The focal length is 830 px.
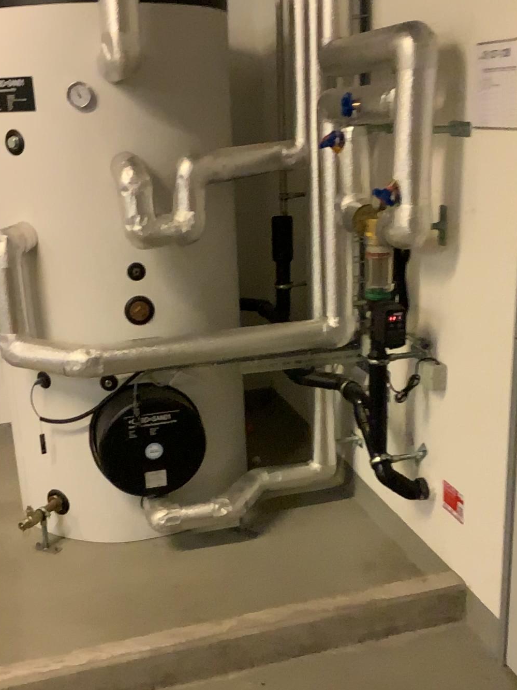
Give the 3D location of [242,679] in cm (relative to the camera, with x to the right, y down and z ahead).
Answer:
(-5, 95, 235)

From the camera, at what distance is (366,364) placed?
9.97 feet

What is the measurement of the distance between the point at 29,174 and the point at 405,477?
1.67m

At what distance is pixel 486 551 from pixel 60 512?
1614 mm

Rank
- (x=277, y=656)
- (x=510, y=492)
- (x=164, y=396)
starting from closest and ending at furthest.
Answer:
(x=510, y=492), (x=277, y=656), (x=164, y=396)

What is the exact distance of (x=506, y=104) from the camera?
6.90 ft

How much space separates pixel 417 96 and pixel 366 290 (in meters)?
0.64

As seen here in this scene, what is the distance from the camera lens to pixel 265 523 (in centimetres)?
324

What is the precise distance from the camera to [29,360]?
284 cm

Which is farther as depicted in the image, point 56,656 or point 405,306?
point 405,306

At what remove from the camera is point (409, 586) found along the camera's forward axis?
2.58m

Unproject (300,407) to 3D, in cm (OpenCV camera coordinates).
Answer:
(21, 31, 412)

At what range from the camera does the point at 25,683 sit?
7.30 ft

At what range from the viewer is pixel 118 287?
2869 millimetres

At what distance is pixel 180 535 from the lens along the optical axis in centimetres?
313

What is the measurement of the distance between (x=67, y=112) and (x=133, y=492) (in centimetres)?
135

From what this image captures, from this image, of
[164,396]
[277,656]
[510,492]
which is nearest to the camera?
[510,492]

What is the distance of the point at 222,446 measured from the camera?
3265 millimetres

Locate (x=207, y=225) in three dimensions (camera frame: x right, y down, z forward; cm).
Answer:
(-18, -44, 300)

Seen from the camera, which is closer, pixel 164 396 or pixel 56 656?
pixel 56 656

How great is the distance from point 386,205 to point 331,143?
532mm

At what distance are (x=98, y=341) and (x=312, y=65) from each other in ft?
3.91

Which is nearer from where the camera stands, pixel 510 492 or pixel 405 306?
pixel 510 492
